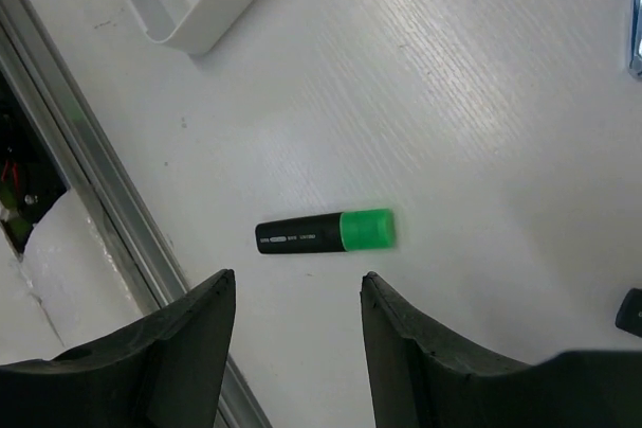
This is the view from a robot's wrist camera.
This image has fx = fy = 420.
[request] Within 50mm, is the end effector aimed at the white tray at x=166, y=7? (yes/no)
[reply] No
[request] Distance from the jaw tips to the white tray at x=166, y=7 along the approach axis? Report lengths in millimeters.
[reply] 267mm
